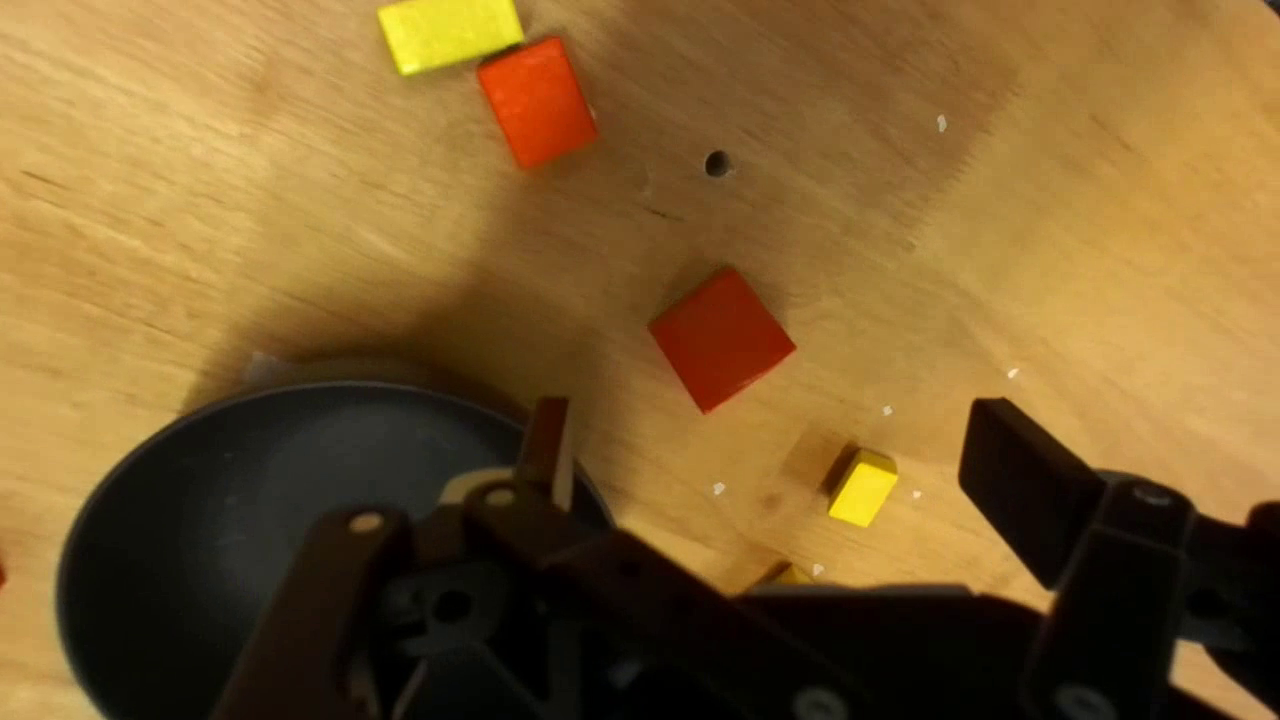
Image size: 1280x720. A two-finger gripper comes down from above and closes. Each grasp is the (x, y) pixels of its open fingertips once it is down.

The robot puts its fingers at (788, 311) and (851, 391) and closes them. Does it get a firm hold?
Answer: No

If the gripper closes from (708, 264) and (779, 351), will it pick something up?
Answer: Yes

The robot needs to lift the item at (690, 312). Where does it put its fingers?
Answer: [[624, 395], [807, 267]]

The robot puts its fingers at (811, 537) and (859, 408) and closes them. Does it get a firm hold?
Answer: Yes

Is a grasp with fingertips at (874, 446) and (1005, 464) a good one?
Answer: No

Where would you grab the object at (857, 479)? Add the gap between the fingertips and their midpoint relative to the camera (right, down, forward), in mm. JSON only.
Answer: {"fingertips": [[800, 427], [894, 523]], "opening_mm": 76, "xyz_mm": [91, 51, 325]}

